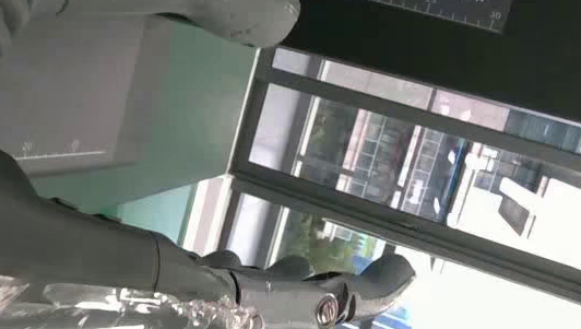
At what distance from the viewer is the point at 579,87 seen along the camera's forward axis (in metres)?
0.333

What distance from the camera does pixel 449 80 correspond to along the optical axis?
0.357m

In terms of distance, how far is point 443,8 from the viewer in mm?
357

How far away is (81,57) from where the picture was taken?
363mm

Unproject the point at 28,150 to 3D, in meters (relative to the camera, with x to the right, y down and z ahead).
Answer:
(-0.192, -0.011, 0.347)

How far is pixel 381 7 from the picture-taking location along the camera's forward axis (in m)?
0.370

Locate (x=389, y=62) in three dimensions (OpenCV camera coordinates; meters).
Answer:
(0.079, -0.081, 0.370)

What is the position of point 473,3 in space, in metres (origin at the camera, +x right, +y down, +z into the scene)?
(0.140, -0.123, 0.351)

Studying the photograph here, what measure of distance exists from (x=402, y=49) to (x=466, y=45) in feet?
0.159

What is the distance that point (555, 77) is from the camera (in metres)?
0.337

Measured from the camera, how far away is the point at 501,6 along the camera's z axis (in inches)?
13.60

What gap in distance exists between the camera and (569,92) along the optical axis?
33.5cm

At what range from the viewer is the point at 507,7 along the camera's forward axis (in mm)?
344
